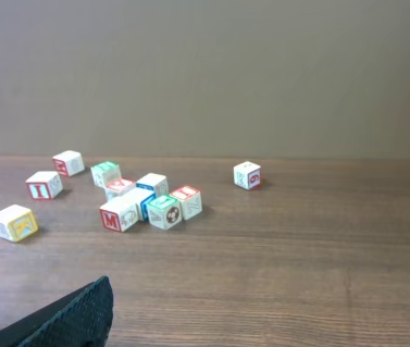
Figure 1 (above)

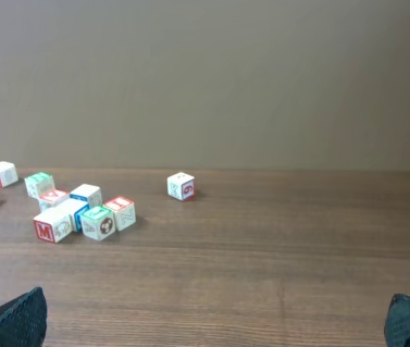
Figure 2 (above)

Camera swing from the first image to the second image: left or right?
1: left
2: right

2: right

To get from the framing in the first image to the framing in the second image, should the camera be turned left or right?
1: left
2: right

2: right

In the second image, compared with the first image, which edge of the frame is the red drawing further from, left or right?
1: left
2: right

2: right

